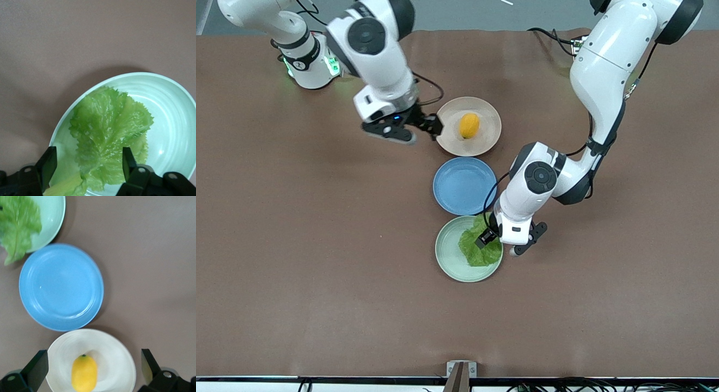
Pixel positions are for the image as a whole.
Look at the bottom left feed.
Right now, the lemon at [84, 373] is 22 cm from the gripper tips.
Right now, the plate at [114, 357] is 24 cm from the gripper tips.
